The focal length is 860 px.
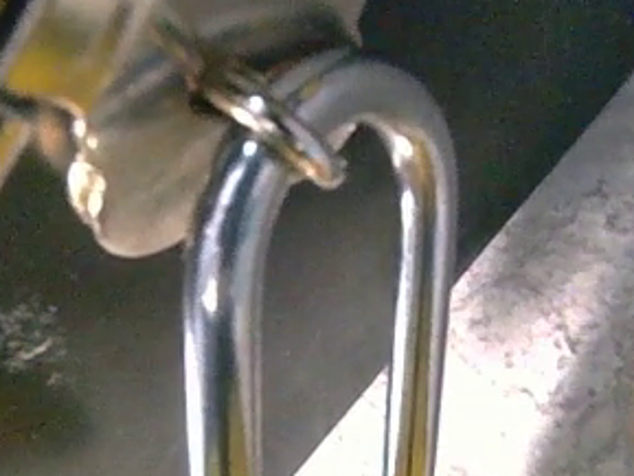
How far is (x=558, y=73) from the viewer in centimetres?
8.4

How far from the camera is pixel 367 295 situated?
0.092 m

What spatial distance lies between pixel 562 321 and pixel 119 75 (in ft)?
0.209

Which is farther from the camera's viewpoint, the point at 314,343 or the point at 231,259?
the point at 314,343

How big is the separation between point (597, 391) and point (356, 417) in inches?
1.17

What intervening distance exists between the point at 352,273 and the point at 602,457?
34 mm

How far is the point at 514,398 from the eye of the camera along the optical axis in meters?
0.095

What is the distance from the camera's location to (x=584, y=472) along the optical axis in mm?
90

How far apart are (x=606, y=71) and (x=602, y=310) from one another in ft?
0.081

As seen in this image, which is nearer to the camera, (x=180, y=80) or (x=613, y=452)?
(x=180, y=80)

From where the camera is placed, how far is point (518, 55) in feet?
0.257

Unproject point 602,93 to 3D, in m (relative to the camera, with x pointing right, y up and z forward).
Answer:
(0.030, 0.015, 0.092)

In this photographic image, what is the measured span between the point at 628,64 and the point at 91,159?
6.4 cm

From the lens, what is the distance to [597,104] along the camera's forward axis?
0.093m

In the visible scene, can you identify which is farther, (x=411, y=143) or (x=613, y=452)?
(x=613, y=452)

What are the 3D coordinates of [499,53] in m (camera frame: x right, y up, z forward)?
(0.016, 0.016, 0.076)

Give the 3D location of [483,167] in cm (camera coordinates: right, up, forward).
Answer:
(1.7, 0.7, 8.8)

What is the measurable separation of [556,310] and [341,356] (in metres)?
0.024

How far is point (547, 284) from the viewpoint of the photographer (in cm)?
9.5

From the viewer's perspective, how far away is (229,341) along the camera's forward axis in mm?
47

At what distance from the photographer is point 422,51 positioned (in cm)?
7.0
